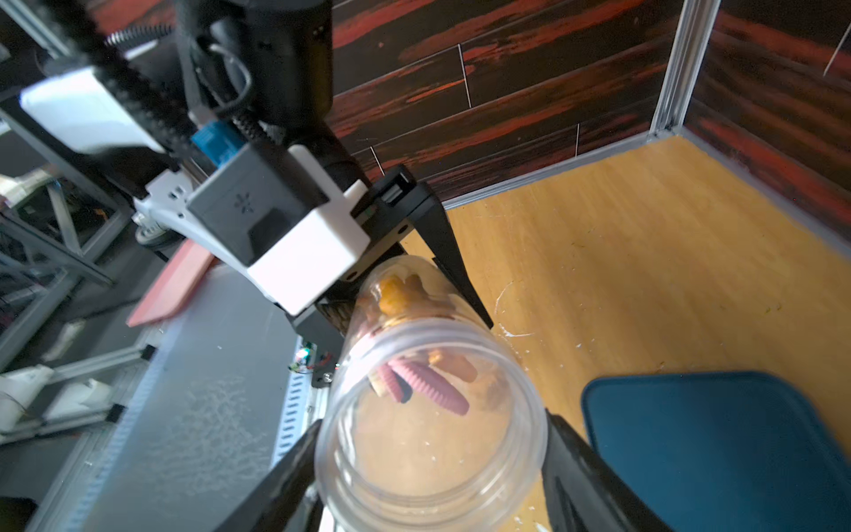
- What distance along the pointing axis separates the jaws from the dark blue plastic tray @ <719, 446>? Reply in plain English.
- Along the gripper's pointing direction, the dark blue plastic tray @ <719, 446> lies ahead of the fingertips by 140 millimeters.
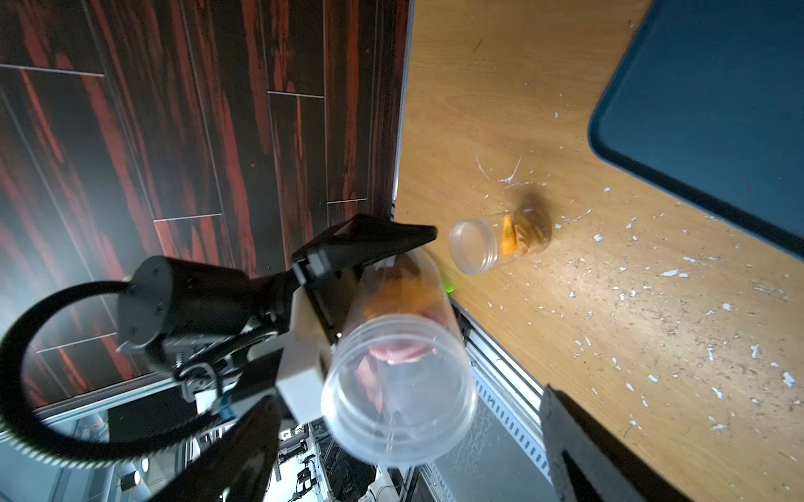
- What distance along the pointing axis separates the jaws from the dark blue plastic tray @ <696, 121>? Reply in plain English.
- Along the gripper's pointing direction, the dark blue plastic tray @ <696, 121> lies ahead of the fingertips by 208 millimeters.
